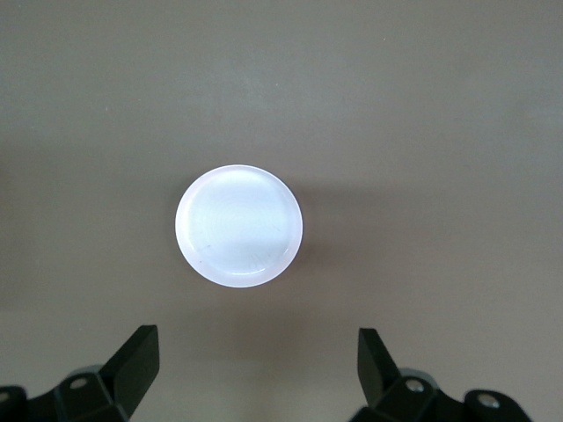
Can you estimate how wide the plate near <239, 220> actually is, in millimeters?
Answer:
185
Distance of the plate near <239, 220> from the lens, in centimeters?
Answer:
51.2
